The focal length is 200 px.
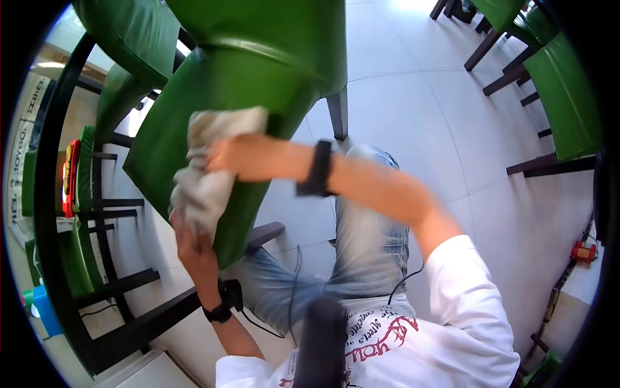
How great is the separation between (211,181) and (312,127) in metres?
0.562

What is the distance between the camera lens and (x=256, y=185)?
13.27 inches

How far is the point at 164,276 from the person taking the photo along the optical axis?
921 mm

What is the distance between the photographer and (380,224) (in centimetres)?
38.5

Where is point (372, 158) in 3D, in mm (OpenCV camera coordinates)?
(142, -81, 403)

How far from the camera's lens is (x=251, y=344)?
1.023 feet

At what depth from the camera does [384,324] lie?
235 mm

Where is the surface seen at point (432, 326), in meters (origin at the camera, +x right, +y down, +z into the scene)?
(0.152, 0.155, 0.163)

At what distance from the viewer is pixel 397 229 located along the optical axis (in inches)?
15.20

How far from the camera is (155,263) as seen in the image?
0.920 metres

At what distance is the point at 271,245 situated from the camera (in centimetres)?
76.3

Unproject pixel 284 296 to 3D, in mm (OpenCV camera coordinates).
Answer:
(-52, 250, 454)

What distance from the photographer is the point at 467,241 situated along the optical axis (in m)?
0.192
